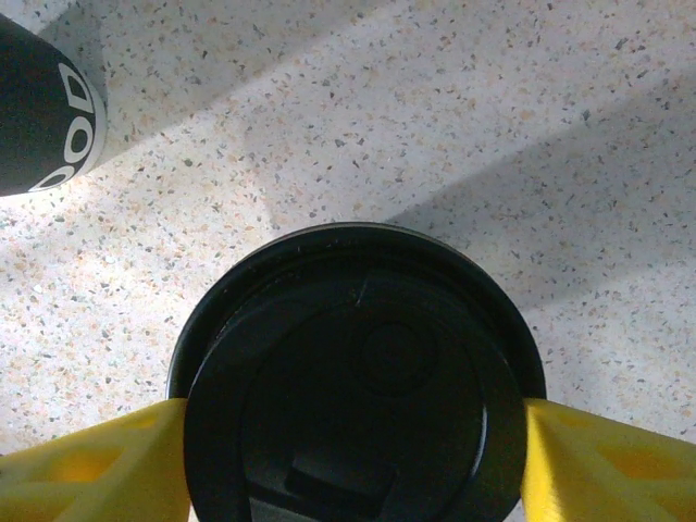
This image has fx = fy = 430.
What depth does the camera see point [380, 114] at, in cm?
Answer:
Around 19.1 cm.
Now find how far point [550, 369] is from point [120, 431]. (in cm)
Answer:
Around 19.5 cm.
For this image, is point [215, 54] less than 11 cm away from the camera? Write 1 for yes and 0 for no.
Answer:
0
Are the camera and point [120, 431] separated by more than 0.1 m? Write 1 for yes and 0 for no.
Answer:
0
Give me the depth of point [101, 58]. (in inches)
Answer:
Around 7.5 in.
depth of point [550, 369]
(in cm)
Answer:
Around 20.9 cm.
